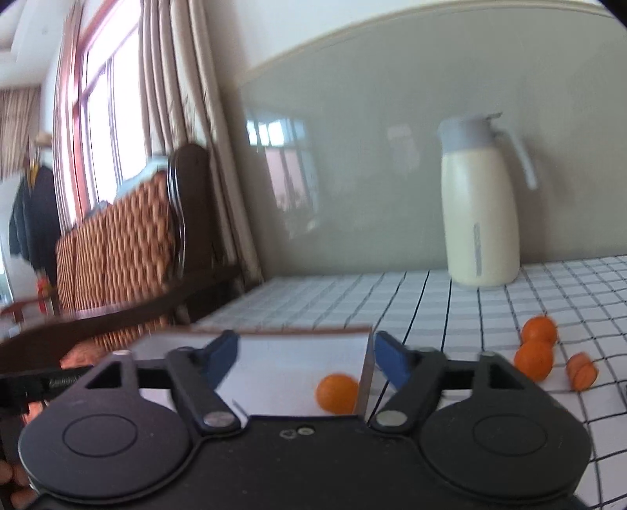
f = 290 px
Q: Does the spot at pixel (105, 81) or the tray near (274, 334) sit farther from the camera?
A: The spot at pixel (105, 81) lies farther out.
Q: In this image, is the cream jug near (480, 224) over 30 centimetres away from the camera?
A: Yes
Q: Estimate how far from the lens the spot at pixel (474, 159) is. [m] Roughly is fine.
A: Estimated at 0.37 metres.
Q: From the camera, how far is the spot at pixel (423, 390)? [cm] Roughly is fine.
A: About 7 centimetres.
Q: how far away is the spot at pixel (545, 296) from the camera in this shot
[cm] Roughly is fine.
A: 32 centimetres from the camera.
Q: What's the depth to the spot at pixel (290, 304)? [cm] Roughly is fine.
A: I'd estimate 54 centimetres.
